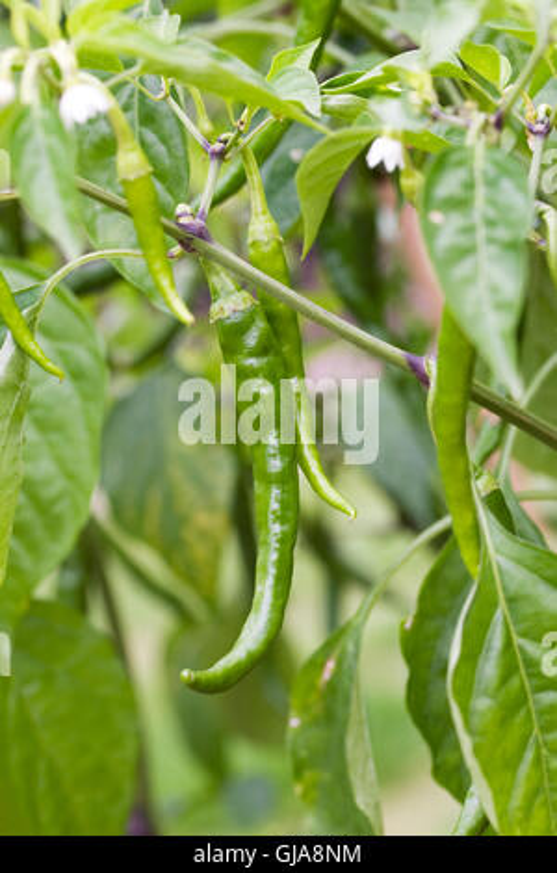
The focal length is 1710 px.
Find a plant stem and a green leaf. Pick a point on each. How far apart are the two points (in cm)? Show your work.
Plant stem: pixel (403, 560), depth ≈ 48.2 cm
Green leaf: pixel (435, 665), depth ≈ 46.8 cm
Difference across the image ≈ 2.9 cm
Depth difference = 48.2 − 46.8 = 1.4 cm
Distance = √(difference across the image² + depth difference²) = √(2.9² + 1.4²) = 3.2 cm
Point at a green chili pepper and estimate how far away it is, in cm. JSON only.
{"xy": [268, 482], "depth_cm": 40.1}
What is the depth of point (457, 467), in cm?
38.0
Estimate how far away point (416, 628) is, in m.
0.466
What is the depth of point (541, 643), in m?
0.389
